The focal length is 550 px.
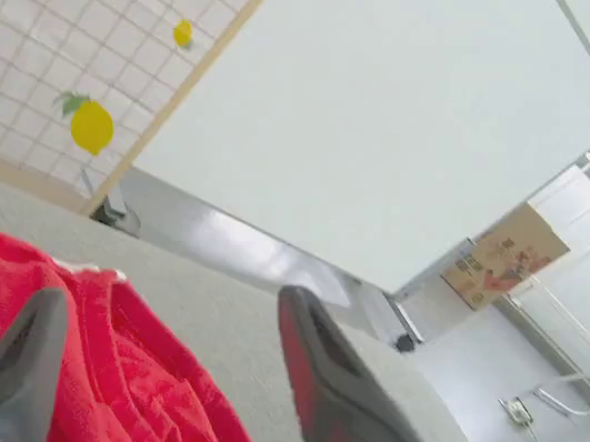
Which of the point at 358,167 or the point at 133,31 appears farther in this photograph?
the point at 358,167

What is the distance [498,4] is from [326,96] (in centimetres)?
38.2

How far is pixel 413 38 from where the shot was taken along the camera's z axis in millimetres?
1249

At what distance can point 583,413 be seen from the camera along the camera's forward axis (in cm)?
311.9

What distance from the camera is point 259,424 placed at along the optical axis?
1.198 feet

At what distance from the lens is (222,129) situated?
47.68 inches

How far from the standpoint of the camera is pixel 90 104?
0.826 meters

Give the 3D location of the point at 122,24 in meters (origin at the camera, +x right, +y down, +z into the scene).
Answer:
(-0.245, -0.286, 0.768)

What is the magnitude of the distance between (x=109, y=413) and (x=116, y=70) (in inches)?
27.50

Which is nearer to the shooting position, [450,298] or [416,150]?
[416,150]

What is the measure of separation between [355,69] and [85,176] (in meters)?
0.629

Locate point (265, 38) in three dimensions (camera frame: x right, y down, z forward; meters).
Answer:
(-0.063, -0.356, 1.103)

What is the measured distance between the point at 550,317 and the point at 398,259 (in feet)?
6.747

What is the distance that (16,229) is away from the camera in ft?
1.042

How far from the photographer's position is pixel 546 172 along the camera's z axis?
175.4cm

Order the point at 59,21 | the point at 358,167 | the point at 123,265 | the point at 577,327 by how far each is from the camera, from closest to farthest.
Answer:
1. the point at 123,265
2. the point at 59,21
3. the point at 358,167
4. the point at 577,327

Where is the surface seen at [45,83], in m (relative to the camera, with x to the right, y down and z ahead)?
(-0.371, -0.213, 0.773)

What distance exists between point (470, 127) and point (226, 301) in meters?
1.184

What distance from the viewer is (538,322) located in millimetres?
3515

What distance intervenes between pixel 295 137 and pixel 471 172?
57.1 cm

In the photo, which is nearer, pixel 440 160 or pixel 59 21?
pixel 59 21

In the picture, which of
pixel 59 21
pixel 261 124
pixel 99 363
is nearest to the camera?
pixel 99 363

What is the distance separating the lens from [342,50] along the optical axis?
119.7cm
